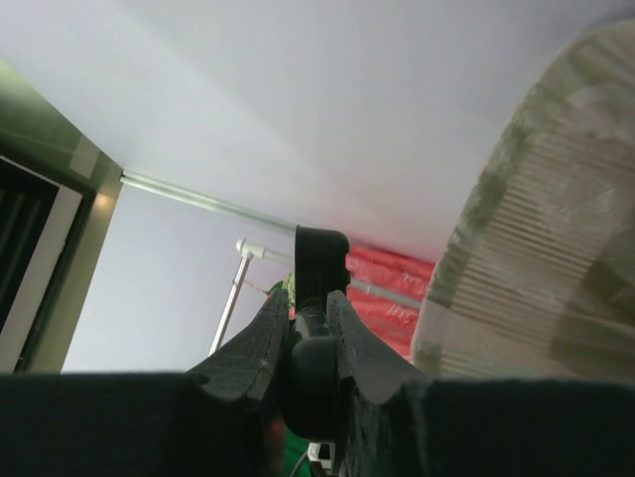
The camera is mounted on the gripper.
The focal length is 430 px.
From the camera's point of view, is the point at (28,298) or the point at (209,198) farther away? Use a full sentence. Answer: Depth comparison of the point at (209,198) and the point at (28,298): the farther is the point at (28,298).
depth of the point at (188,288)
Use centimetres. Use a full sentence. Answer: The z-distance from the camera to the point at (188,288) is 111 centimetres.
What's the 3D distance the point at (28,298) to the point at (488,340), in centimetres? Use a full sentence. Answer: Measured in 3D, the distance from the point at (28,298) to the point at (488,340) is 283 centimetres.
What distance separates the point at (539,39) from the camera, in centimetres? Use a full sentence. Answer: Measured from the camera, the point at (539,39) is 24 centimetres away.
The point at (50,330) or the point at (473,133): which one is farther away from the camera? Use a full sentence. Answer: Depth comparison of the point at (50,330) and the point at (473,133): the farther is the point at (50,330).
